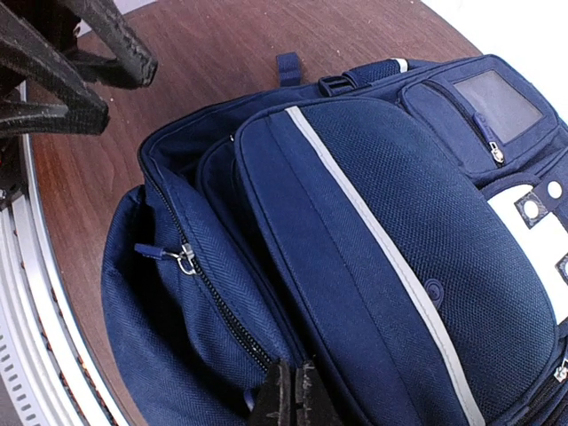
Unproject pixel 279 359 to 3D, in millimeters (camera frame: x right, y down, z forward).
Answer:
(-3, 49, 90)

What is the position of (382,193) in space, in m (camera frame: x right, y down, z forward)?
(0.054, -0.010, 0.167)

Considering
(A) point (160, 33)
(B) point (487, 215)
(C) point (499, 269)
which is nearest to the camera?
(C) point (499, 269)

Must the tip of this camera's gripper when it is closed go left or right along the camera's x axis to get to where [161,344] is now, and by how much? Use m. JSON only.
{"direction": "left", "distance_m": 0.061}

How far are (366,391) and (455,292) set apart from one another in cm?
6.8

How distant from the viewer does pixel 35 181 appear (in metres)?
0.259

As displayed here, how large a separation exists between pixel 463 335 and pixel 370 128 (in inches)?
5.63

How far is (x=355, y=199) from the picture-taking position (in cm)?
16.4

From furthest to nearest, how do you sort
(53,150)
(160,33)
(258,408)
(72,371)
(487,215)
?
1. (160,33)
2. (53,150)
3. (72,371)
4. (487,215)
5. (258,408)

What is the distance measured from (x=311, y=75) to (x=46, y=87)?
0.312m

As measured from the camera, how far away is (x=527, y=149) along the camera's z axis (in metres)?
0.206

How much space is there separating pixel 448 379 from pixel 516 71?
32.4cm

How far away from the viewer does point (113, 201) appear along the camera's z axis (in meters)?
0.262

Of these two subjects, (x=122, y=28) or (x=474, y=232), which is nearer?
(x=122, y=28)

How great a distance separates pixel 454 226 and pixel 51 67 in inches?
7.92

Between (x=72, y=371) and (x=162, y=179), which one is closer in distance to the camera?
(x=162, y=179)

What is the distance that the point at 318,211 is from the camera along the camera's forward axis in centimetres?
15.9

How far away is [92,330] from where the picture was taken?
217 millimetres

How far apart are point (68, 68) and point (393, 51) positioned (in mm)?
420

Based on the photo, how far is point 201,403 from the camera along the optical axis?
4.14 inches

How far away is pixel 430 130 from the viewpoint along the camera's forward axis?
8.50 inches

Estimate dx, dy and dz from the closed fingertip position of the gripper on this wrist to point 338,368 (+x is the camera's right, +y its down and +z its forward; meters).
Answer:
(0.020, 0.013, 0.024)

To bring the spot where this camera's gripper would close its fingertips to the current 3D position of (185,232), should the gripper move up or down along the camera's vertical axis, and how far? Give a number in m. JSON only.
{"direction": "up", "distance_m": 0.045}

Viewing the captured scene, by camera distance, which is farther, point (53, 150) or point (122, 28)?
point (53, 150)

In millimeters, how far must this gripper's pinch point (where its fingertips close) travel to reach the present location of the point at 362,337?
43

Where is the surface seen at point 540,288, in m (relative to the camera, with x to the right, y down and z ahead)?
(0.152, 0.047, 0.132)

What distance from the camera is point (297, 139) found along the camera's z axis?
0.189 metres
